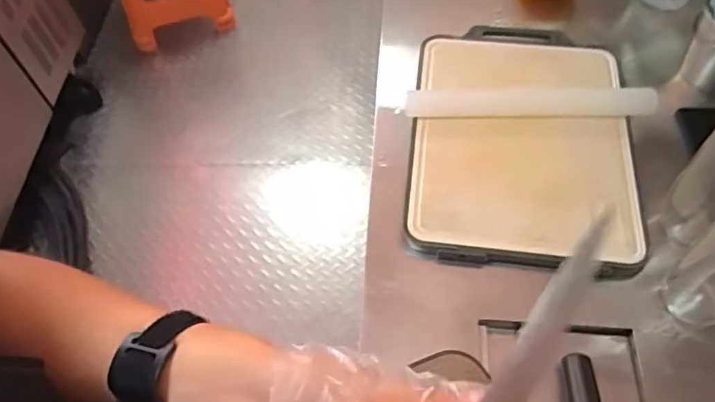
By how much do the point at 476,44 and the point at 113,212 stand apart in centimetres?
125.2

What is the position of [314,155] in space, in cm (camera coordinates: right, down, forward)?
(-13.9, -14.6, 174.8)

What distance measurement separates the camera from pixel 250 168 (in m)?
1.72

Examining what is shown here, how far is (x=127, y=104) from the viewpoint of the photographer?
6.202 feet

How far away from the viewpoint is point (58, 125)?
179.0 cm

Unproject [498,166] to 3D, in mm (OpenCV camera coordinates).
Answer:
(193, -47, 751)

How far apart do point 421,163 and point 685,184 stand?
0.32 m

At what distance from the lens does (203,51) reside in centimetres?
198.0

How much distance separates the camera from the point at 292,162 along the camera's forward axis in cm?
173.4

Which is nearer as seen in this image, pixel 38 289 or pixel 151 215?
pixel 38 289

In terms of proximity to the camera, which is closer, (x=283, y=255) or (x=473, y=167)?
(x=473, y=167)

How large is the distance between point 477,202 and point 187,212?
1.14 meters

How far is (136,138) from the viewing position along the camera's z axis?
5.930ft

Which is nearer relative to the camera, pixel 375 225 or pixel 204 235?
pixel 375 225

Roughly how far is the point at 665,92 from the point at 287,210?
3.462 ft

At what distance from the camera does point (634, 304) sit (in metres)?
0.70

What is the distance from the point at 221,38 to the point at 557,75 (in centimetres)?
147.1

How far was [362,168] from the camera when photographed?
1714 mm

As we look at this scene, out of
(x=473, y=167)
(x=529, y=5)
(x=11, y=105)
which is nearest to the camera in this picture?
(x=473, y=167)

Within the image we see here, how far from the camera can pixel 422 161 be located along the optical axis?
0.76m

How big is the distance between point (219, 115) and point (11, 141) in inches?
24.02

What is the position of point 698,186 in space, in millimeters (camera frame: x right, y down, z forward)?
(405, -17, 653)

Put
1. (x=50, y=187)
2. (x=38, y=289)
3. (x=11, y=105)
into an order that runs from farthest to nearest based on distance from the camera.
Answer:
(x=50, y=187) > (x=11, y=105) > (x=38, y=289)
